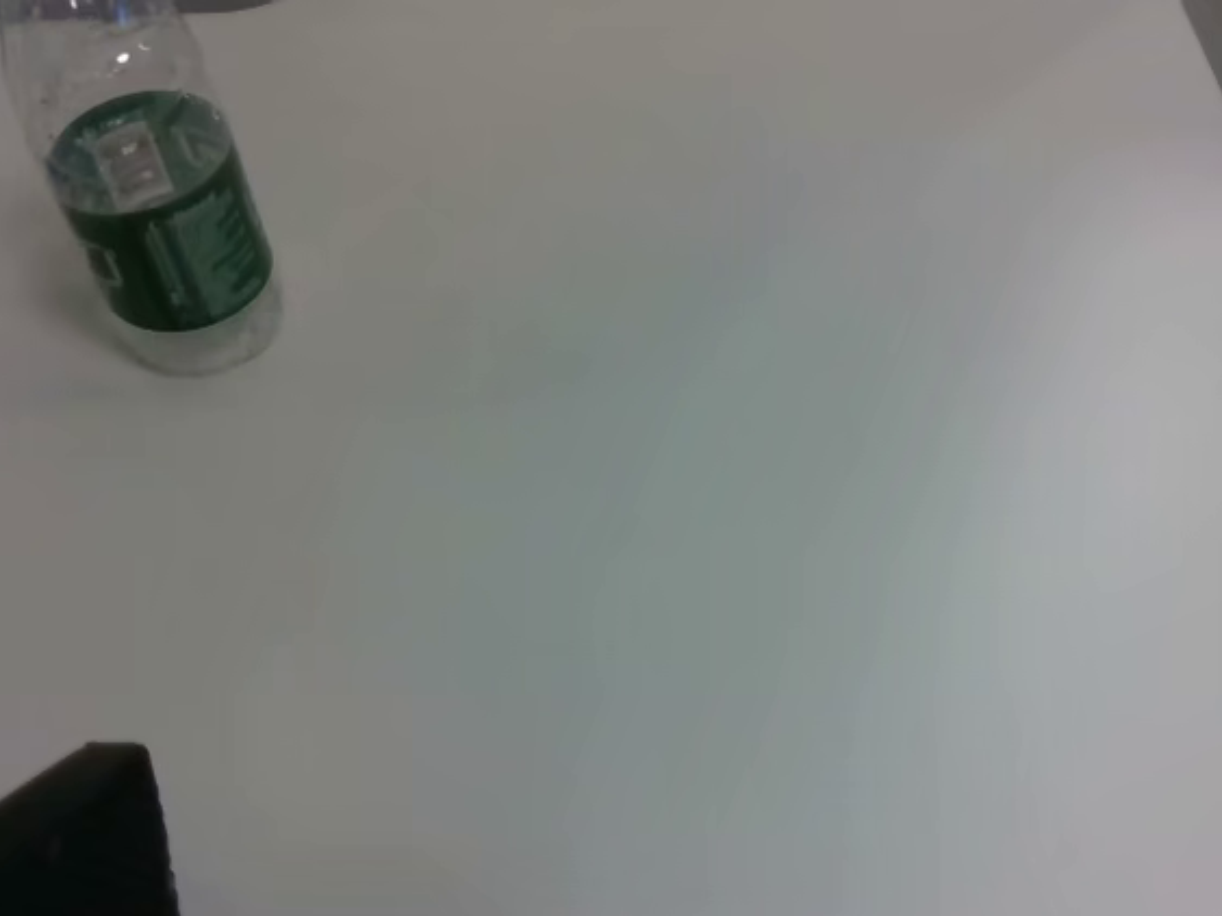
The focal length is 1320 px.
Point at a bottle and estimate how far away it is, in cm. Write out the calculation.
Position in the image: (159, 209)
Edge pixels: (60, 204), (232, 138)
Apparent span = √((232 − 60)² + (204 − 138)²) = 184 px
True span ≈ 5.1 cm
Distance = focal length × true span / apparent span = 1320 × 5.1 / 184 = 36.6 cm
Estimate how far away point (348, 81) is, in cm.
55.8
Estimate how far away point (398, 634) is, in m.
0.390
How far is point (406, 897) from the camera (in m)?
0.341
